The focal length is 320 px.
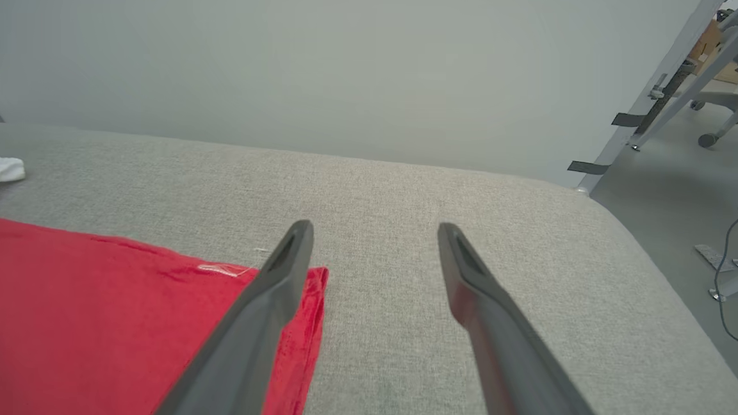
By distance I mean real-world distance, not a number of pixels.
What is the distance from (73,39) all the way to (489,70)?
649 millimetres

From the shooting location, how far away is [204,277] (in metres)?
0.20

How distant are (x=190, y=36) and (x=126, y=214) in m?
0.34

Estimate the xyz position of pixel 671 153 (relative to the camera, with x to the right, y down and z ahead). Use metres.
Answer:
(1.356, -0.243, 1.380)

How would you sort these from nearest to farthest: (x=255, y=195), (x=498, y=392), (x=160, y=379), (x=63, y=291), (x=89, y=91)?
(x=498, y=392)
(x=160, y=379)
(x=63, y=291)
(x=255, y=195)
(x=89, y=91)

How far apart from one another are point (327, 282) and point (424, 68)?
1.201ft

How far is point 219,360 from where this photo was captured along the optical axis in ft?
0.20

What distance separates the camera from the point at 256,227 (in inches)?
9.78

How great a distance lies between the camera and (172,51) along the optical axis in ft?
1.54

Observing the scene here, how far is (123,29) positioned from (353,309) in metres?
0.55

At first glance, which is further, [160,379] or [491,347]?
[160,379]

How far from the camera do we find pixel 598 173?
555 millimetres

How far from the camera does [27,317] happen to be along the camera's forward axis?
0.17 meters

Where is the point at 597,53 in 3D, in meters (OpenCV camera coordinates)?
(0.313, -0.211, 0.422)

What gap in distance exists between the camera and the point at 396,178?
339mm

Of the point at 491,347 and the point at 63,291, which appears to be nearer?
the point at 491,347

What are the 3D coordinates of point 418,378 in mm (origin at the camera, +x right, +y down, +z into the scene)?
(28, 97, 180)

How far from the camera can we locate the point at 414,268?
23.8 cm

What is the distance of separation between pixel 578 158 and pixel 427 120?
0.27 metres

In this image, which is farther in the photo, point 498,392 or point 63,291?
point 63,291

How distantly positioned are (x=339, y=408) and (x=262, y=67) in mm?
470

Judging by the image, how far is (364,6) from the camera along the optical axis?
1.336 feet

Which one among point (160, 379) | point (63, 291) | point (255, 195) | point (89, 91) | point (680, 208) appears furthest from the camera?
point (680, 208)
